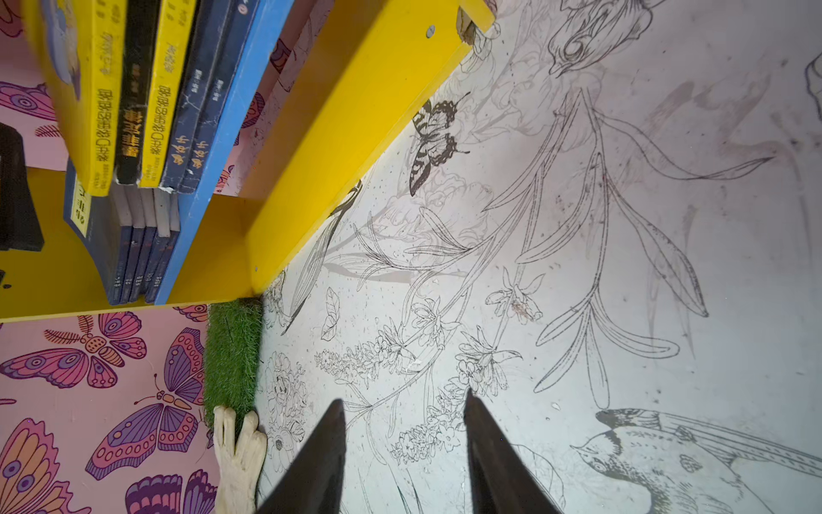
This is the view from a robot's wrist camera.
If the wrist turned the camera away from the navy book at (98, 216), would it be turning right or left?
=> right
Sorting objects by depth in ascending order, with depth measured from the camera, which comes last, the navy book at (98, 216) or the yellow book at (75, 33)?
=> the navy book
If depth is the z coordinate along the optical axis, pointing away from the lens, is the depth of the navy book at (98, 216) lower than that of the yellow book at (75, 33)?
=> no
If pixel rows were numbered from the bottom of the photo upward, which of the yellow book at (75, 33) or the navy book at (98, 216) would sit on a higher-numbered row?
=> the yellow book
